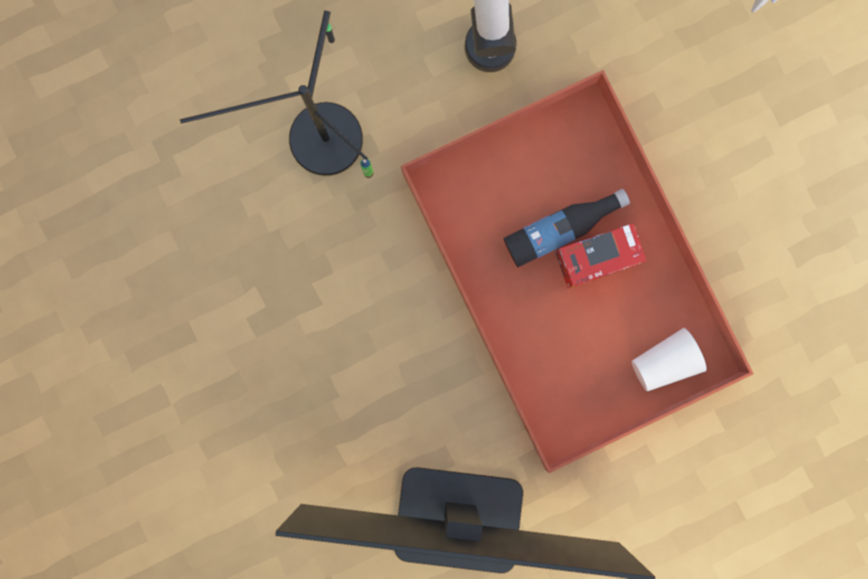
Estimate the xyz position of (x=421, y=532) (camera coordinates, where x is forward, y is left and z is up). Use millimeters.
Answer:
(1933, 19, -387)

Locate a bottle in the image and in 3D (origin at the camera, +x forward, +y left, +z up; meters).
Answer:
(561, 228), at (2.148, -0.225, 0.108)

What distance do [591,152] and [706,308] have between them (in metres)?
0.354

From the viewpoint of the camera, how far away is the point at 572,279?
2.125 m

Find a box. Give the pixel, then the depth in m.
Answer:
[600,255], 2.128 m

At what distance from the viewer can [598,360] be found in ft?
7.210

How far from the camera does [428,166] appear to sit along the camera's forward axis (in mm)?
2219

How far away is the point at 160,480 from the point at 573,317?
80.3 centimetres

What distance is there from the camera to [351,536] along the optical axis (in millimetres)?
1795

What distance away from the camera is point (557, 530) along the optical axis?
2.182m

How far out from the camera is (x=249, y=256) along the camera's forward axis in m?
2.211

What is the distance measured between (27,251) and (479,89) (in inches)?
34.60

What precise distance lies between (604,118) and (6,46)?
3.637 ft

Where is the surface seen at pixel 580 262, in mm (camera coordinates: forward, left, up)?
(2127, -258, 47)

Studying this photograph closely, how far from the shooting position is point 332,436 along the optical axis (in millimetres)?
2191

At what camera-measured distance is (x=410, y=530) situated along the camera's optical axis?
1.939 metres
